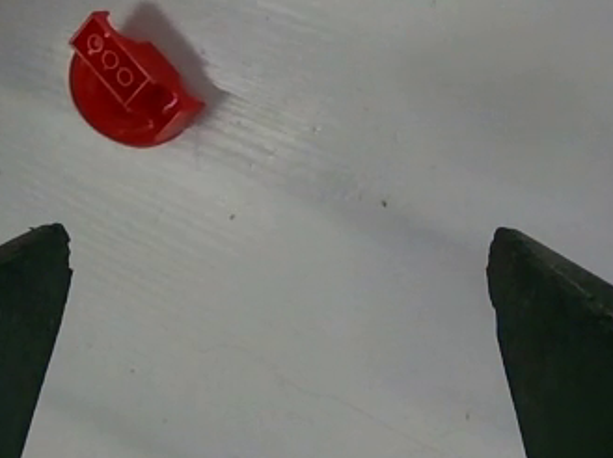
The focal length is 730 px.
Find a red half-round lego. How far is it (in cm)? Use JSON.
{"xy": [131, 95], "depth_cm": 25.8}
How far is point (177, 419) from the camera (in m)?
0.305
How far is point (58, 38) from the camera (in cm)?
28.2
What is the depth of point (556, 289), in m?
0.109
